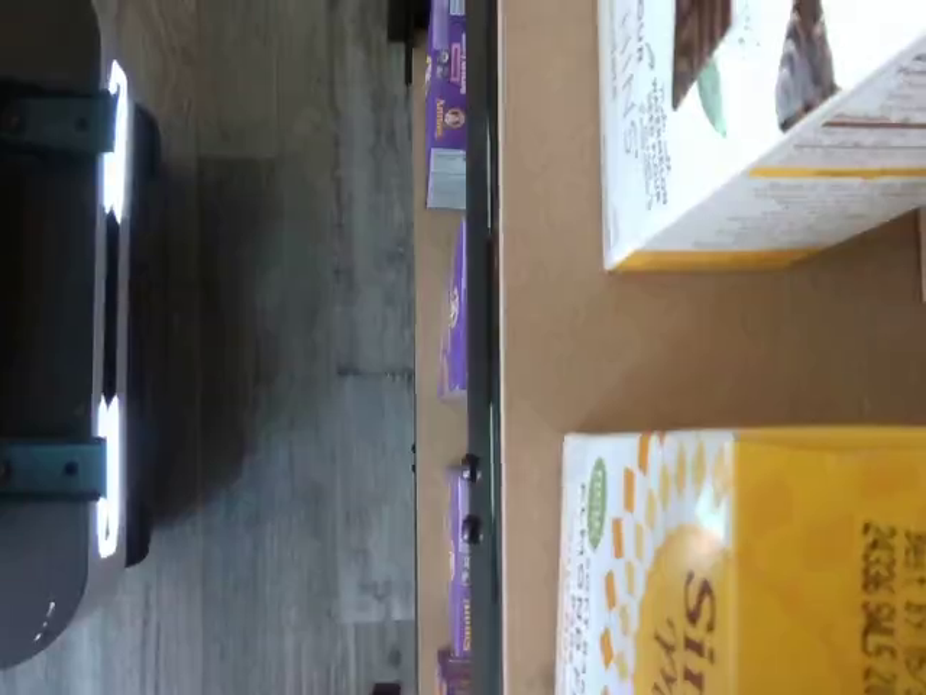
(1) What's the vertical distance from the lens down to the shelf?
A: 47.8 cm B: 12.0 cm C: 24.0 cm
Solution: C
